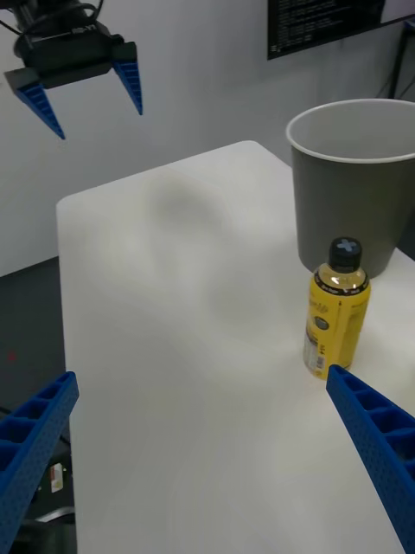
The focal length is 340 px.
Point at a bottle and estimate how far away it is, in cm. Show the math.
Position in the image: (339, 297)
Edges: (309, 305), (364, 311)
Size in pixels = √((364 − 309)² + (311 − 305)²) = 55 px
Physical size ≈ 5.8 cm
Depth = focal length × physical size ÷ size in pixels = 340 × 5.8 ÷ 55 = 35.9 cm
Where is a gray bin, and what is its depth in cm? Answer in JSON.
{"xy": [362, 170], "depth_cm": 40.6}
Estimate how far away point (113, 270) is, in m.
0.677
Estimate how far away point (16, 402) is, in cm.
136.3
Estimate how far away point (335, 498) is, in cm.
35.8
